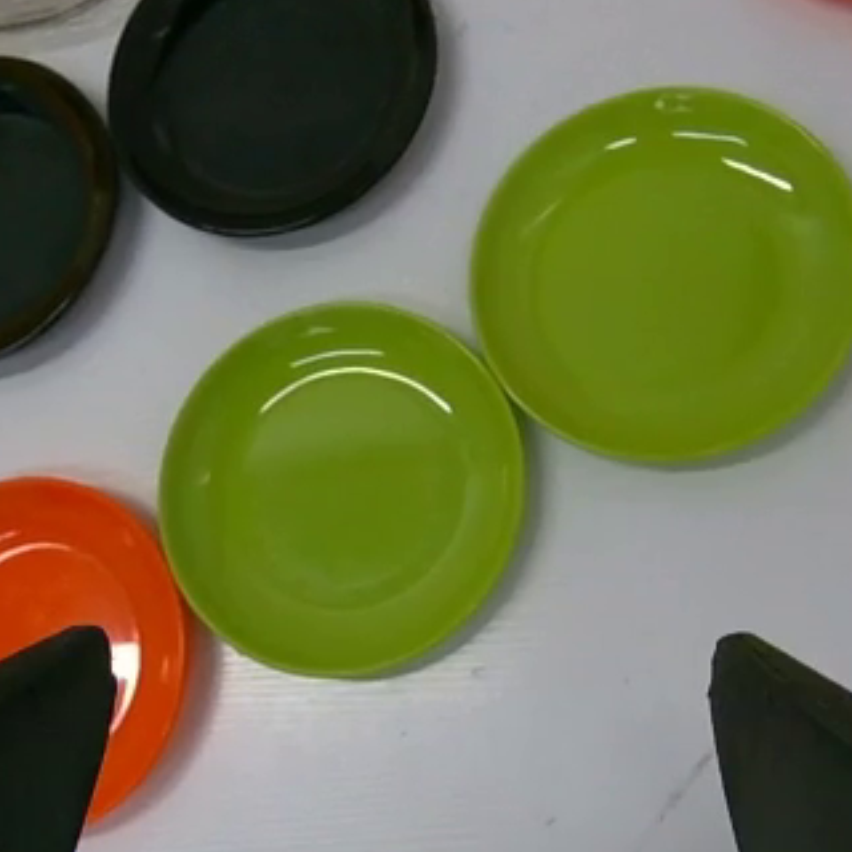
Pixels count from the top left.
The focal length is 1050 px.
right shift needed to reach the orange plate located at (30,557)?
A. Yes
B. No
B. No
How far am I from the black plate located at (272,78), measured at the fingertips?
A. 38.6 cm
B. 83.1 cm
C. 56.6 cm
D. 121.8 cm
A. 38.6 cm
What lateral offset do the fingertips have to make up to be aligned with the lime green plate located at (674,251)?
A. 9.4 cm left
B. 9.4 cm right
B. 9.4 cm right
